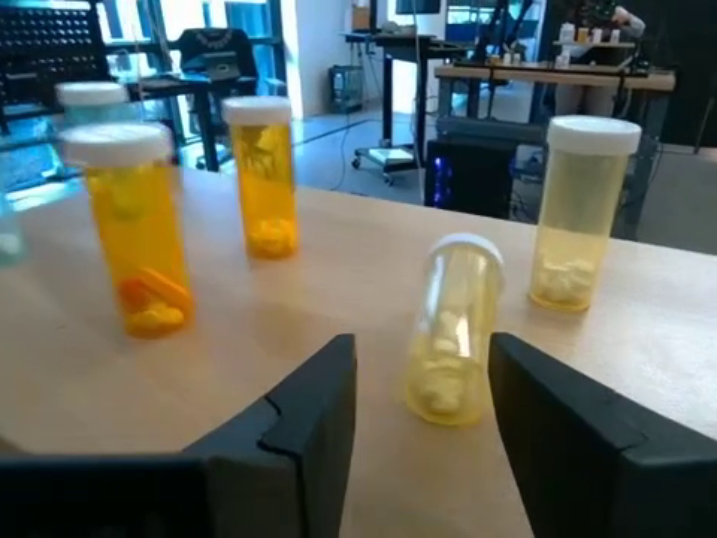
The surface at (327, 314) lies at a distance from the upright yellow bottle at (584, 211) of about 0.091 m.
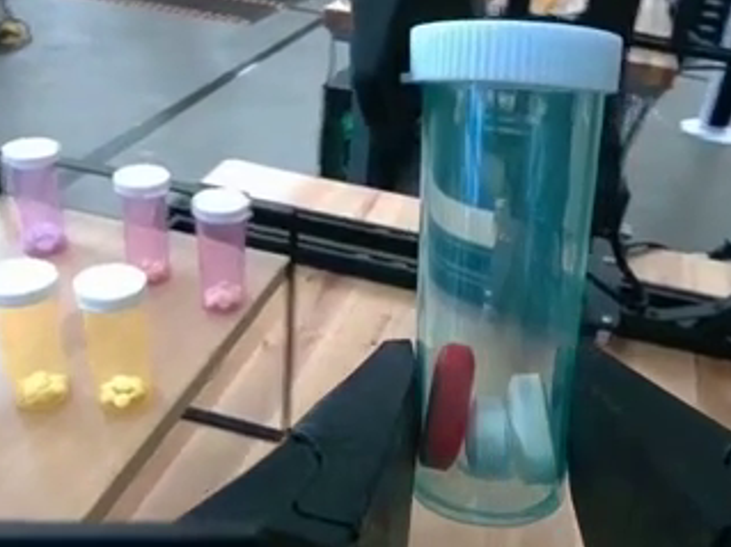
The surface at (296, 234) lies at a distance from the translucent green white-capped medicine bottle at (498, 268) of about 0.649 m.
